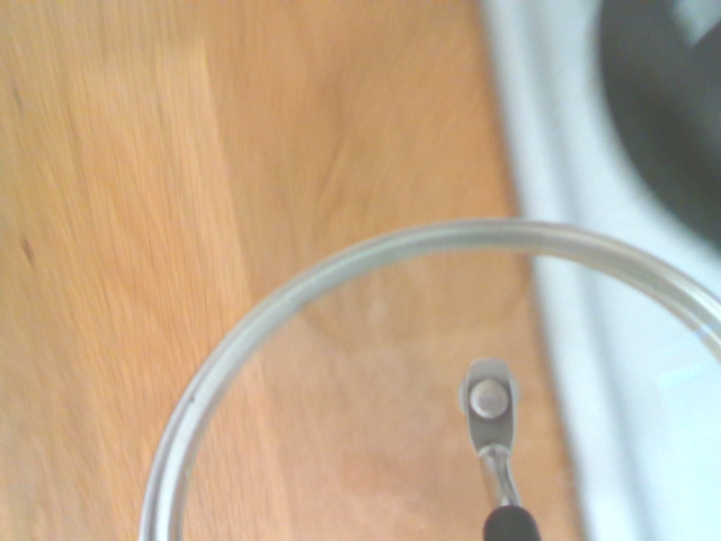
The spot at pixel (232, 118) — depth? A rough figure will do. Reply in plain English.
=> The range from the camera to the spot at pixel (232, 118) is 23cm.
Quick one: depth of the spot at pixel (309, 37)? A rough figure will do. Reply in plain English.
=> Relative to the camera, the spot at pixel (309, 37) sits at a depth of 23cm.
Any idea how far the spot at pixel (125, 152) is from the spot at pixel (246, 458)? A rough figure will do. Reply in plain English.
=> The real-world distance between the spot at pixel (125, 152) and the spot at pixel (246, 458) is approximately 11cm.
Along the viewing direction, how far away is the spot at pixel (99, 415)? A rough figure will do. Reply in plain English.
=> In this image, the depth of the spot at pixel (99, 415) is roughly 22cm.
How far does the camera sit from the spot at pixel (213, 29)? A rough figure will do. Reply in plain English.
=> In this image, the depth of the spot at pixel (213, 29) is roughly 23cm.
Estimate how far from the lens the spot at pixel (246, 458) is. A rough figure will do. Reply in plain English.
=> Measured from the camera, the spot at pixel (246, 458) is 22cm away.
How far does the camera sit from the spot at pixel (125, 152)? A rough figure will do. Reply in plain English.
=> The camera sees the spot at pixel (125, 152) at a depth of 23cm.
